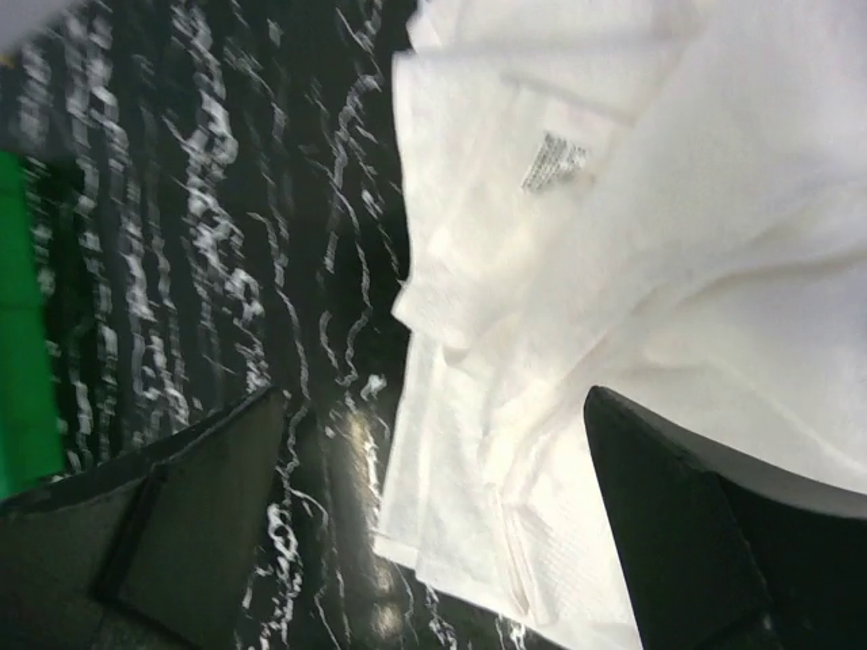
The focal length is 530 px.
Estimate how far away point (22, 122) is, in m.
0.565
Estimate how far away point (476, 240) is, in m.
0.290
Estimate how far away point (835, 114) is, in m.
0.202
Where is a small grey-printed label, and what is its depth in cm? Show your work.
Pixel: (561, 159)
Edge pixels: (547, 186), (569, 140)
Size in pixels = √((569 − 547)² + (186 − 140)²) = 51 px
Actual size ≈ 2.3 cm
Distance = focal length × actual size / size in pixels = 530 × 2.3 / 51 = 23.9 cm
